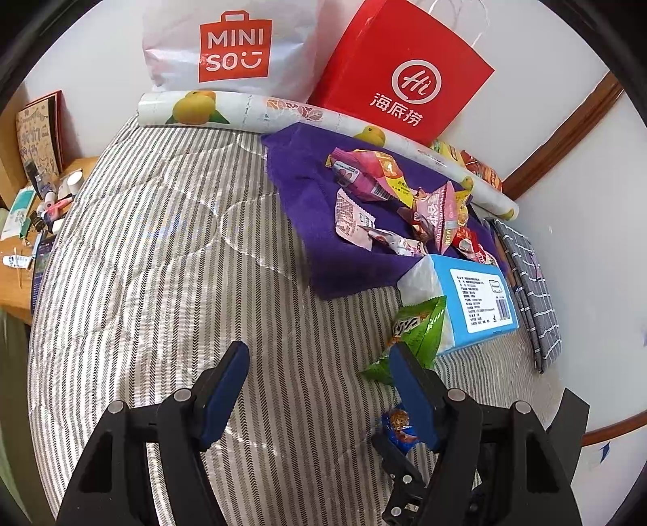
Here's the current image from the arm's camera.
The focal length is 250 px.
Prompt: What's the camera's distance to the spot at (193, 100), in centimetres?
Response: 21

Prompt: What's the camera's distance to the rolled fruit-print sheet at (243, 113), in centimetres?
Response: 25

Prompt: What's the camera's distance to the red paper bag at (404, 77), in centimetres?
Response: 26

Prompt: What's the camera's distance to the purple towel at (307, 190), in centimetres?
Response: 22

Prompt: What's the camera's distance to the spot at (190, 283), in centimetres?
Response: 18

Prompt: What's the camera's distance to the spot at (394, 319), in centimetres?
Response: 24

